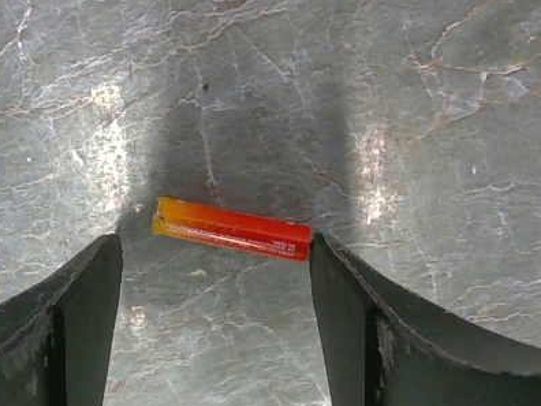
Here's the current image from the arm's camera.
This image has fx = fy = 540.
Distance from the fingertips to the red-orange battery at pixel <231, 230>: 1 cm.
